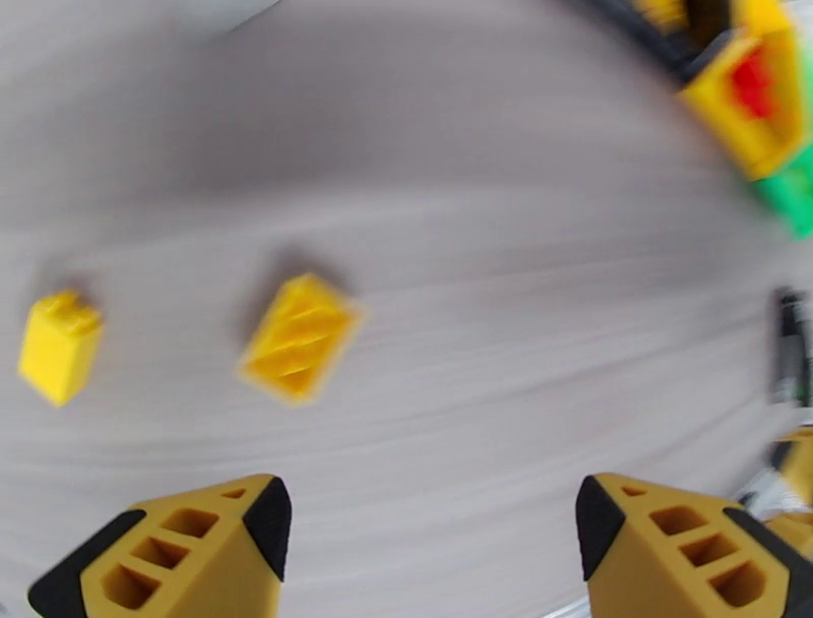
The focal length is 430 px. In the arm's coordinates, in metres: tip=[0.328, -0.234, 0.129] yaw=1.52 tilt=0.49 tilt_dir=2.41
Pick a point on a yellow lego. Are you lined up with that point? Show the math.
Yellow lego: pixel (63, 331)
Going straight down, the gripper lands at: (343, 375)
Error right in the image ≈ -0.132 m
Error up in the image ≈ 0.029 m
Image right, in the arm's axes = (cos(yaw), sin(yaw)) = (cos(1.52), sin(1.52)) = (0.051, 0.999)
Image up, in the arm's axes = (-sin(yaw), cos(yaw)) = (-0.999, 0.051)
Move = error right × image right + error up × image up = -0.132 × (0.051, 0.999) + 0.029 × (-0.999, 0.051) = (-0.036, -0.130) m
Target = tip + move = (0.328, -0.234) + (-0.036, -0.130) = (0.292, -0.364) m
Length of the move = √((-0.036)² + (-0.130)²) = 0.135 m
Lined up (within 0.02 m)? 0.135 ≥ 0.02, so no
